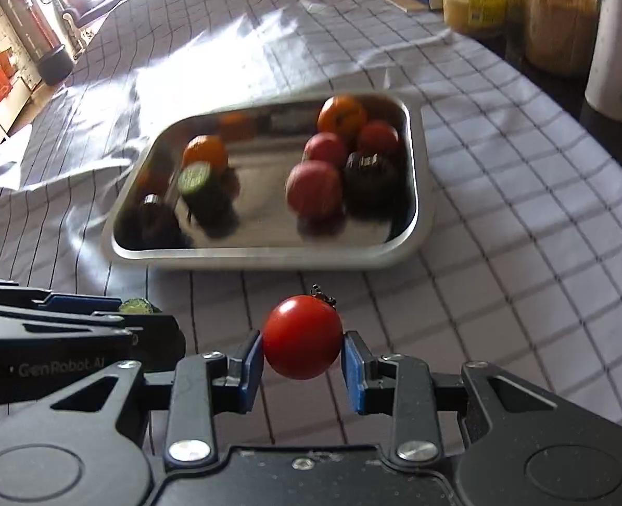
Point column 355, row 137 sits 30.0 cm from the camera.
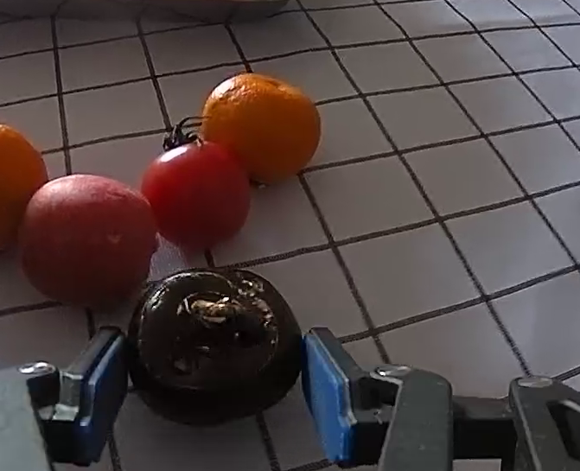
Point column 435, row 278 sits 20.6 cm from the camera.
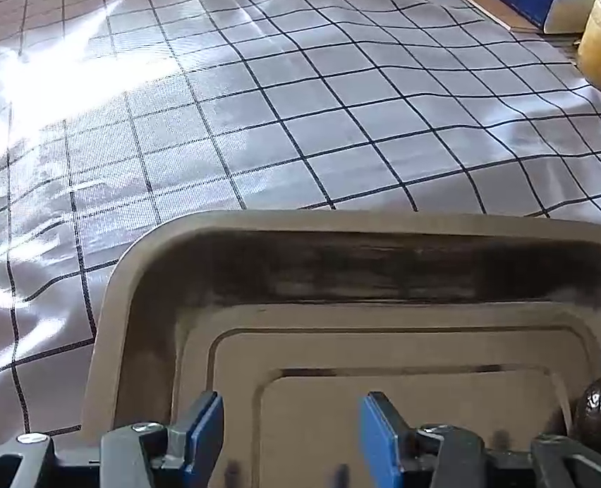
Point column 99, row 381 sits 17.1 cm from the camera.
